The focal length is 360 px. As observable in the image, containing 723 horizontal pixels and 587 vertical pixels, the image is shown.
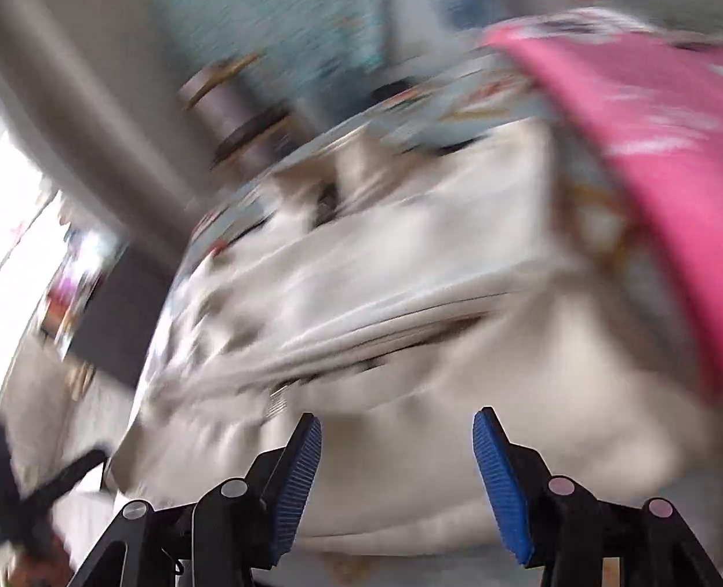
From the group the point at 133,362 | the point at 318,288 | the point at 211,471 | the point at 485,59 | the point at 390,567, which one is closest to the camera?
the point at 390,567

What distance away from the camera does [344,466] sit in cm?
20.1

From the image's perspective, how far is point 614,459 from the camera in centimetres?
12.4

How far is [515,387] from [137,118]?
194.7cm

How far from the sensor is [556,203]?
0.757 ft

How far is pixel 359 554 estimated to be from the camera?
0.17m

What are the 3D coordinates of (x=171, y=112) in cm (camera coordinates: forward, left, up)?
(157.7, 104.7, 100.7)

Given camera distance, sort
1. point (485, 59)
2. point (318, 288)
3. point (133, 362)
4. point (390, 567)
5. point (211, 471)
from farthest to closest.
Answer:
1. point (133, 362)
2. point (485, 59)
3. point (318, 288)
4. point (211, 471)
5. point (390, 567)

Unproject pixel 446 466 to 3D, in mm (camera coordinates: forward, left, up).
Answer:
(179, -46, -96)

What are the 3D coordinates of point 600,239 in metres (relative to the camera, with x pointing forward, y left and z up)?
(0.203, -0.161, 0.041)

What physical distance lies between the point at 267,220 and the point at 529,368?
0.41 meters

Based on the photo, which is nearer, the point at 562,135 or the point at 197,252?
the point at 562,135

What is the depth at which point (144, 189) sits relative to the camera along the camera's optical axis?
1597 mm

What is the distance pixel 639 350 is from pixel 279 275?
1.062 ft

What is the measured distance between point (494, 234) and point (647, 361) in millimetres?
134

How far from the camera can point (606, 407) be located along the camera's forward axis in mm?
142

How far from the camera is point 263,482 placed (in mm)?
78

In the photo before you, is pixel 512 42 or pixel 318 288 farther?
pixel 512 42

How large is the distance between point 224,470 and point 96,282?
153.9 centimetres

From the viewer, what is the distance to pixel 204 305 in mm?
396

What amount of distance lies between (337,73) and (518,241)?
187.6 cm

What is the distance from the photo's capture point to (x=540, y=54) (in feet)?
1.36
